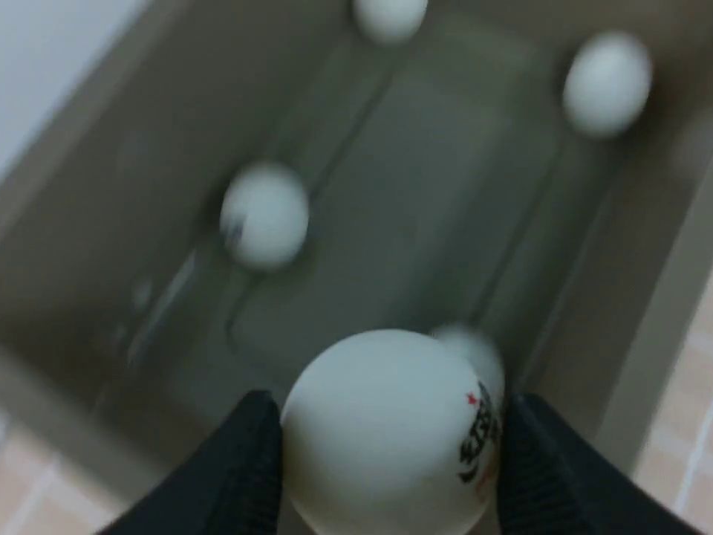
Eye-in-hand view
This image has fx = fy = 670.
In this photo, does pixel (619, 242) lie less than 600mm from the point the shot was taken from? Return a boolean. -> True
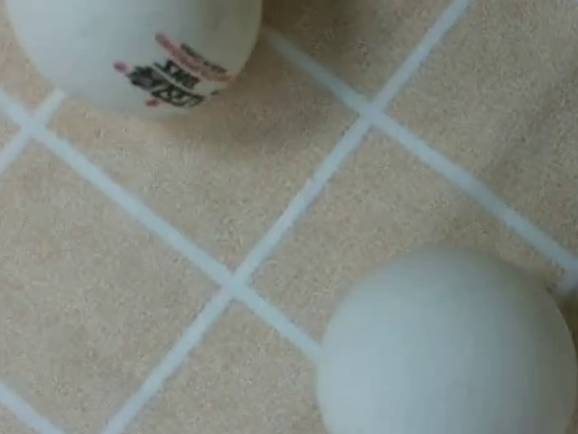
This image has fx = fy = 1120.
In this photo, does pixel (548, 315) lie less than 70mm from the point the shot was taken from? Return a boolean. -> False
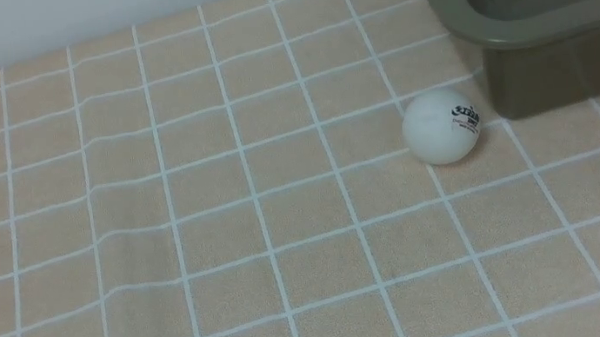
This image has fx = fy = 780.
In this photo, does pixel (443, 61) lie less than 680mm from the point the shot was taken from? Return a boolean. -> True
